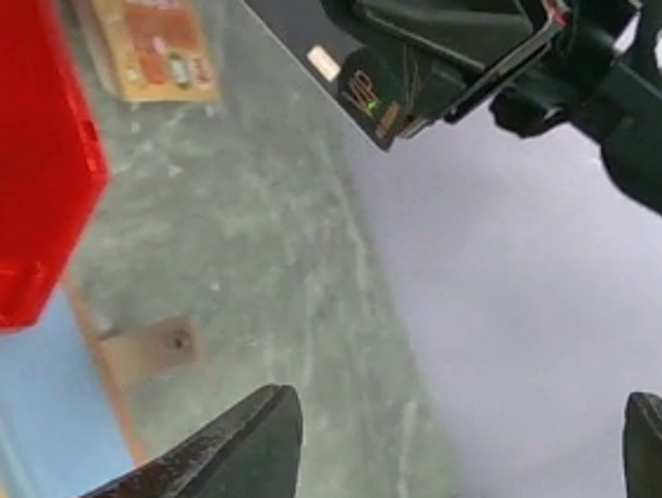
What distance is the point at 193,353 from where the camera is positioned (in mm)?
411

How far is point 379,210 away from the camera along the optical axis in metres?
0.781

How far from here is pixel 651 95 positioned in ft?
1.224

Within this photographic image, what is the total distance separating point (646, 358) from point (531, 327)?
9.9 centimetres

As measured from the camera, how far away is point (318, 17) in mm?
241

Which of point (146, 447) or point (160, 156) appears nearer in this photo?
point (146, 447)

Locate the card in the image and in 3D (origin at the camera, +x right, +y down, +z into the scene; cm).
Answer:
(304, 1), at (-0.6, -6.3, 24.2)

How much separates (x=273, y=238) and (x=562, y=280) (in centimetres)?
27.1

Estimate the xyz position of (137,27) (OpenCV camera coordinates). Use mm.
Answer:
(-102, -118, 518)

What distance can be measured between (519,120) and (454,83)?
111mm

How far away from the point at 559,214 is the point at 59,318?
462 mm

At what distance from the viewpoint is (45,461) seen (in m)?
0.356

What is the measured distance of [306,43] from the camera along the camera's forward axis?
23.1 centimetres

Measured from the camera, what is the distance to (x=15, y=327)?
0.341 metres

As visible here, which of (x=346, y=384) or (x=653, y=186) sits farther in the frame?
(x=346, y=384)

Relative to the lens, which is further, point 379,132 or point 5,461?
point 5,461

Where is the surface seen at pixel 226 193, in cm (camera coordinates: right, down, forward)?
(-6.1, -3.3, 56.9)

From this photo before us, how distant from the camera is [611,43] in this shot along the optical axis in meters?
0.388
